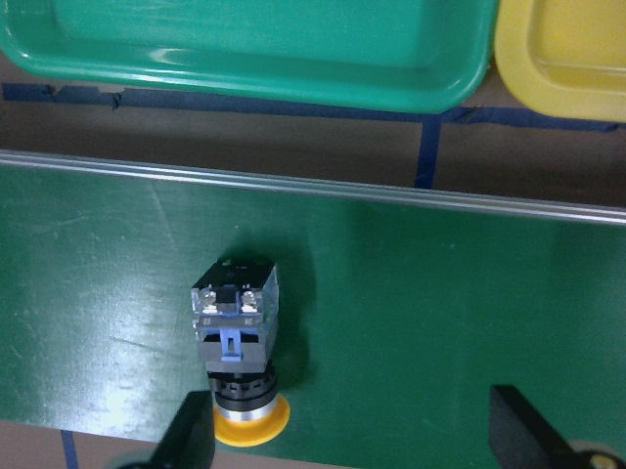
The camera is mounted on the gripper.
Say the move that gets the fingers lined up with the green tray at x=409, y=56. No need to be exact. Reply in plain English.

Depth aside, aligning with the green tray at x=409, y=56 needs a move of 1 in right and 6 in up.

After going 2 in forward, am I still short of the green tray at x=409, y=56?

yes

